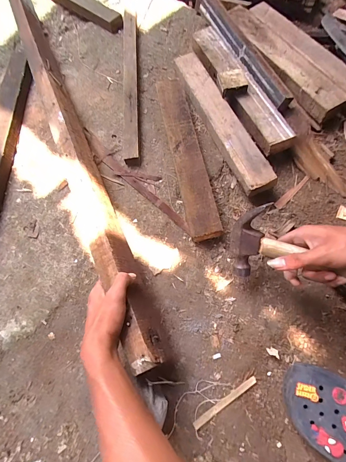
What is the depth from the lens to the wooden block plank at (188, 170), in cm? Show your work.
Edge pixels: (165, 79), (208, 239)
Physical size across the line of sight ≈ 35.4 cm
Apparent size = √((208 − 165)² + (239 − 79)²) = 166 px
Focal length ≈ 270 px
Depth = focal length × physical size / apparent size = 270 × 35.4 / 166 = 57.6 cm
